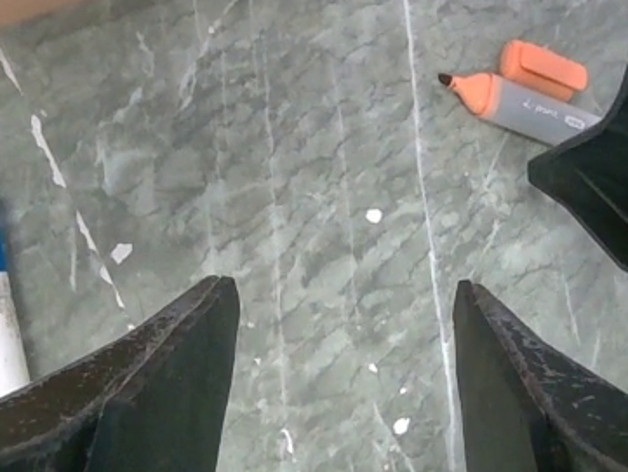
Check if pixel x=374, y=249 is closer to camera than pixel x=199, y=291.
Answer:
no
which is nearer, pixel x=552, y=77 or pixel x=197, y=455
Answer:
pixel x=197, y=455
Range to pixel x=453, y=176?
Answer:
14.3 inches
